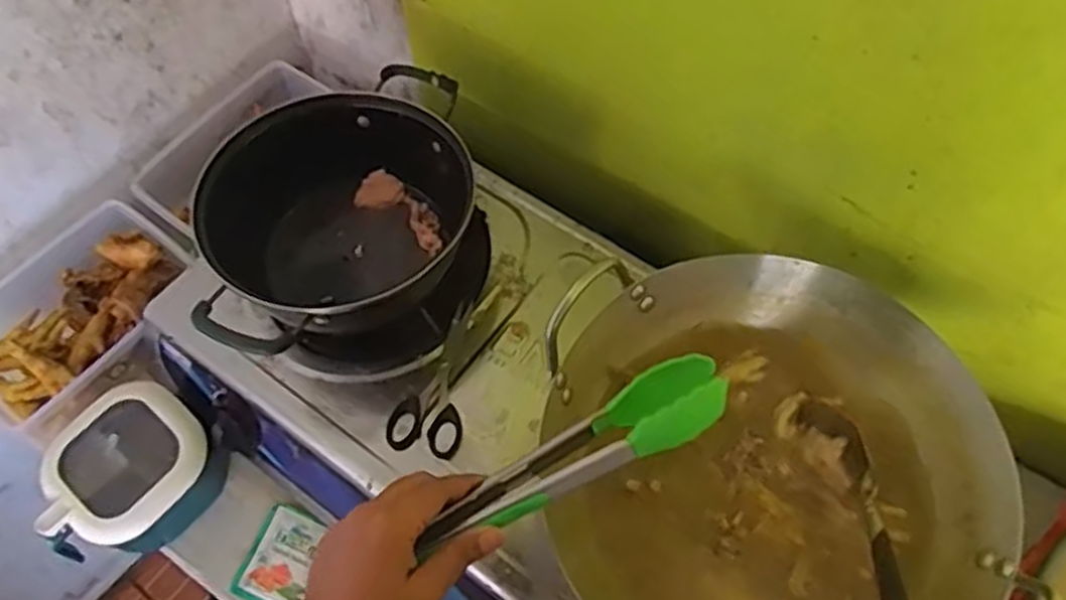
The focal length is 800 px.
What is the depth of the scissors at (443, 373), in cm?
72.2
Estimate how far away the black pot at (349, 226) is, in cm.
72.4
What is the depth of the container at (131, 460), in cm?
73.3
